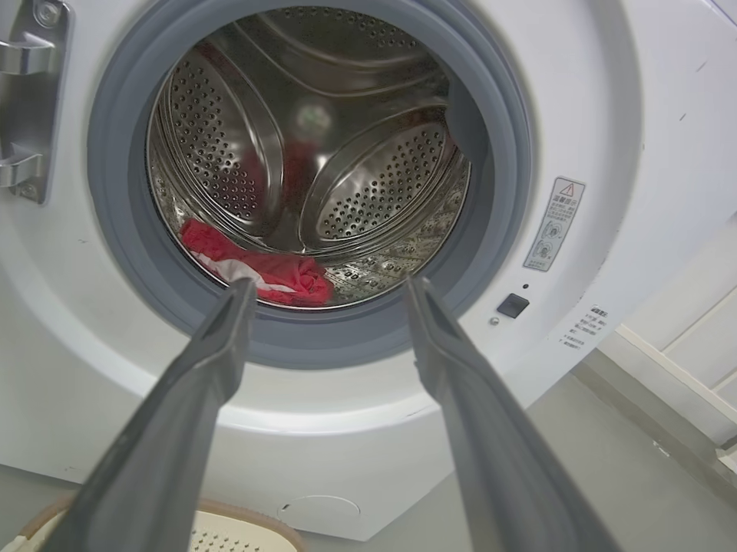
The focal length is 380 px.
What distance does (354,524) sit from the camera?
558 millimetres

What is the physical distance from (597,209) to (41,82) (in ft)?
1.37

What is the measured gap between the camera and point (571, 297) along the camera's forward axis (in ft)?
1.18

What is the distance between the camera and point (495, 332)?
15.40 inches

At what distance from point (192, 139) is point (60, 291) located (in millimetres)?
394

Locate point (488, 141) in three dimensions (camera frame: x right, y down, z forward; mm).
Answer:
(93, -106, 302)

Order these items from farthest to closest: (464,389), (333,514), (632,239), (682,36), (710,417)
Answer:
(710,417), (333,514), (632,239), (682,36), (464,389)

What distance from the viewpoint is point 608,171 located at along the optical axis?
0.30m

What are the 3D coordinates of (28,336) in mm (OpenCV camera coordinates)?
(-307, 56, 313)

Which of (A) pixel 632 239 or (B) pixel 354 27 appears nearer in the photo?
(A) pixel 632 239

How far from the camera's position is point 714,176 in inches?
11.81

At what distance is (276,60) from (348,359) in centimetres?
46.0

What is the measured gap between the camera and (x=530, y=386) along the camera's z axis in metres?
0.42

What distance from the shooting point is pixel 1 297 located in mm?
289

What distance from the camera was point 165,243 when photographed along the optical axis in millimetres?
368

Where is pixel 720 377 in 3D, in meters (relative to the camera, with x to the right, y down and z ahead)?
(1.760, 0.510, 1.984)

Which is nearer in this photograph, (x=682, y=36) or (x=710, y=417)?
(x=682, y=36)

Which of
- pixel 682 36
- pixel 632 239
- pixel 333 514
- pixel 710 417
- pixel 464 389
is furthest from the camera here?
pixel 710 417

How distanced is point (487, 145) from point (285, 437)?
359 mm

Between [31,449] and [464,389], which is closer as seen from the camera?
[464,389]

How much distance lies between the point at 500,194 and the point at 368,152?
395mm

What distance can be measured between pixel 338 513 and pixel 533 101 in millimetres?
548

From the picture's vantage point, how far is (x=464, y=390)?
0.07 m
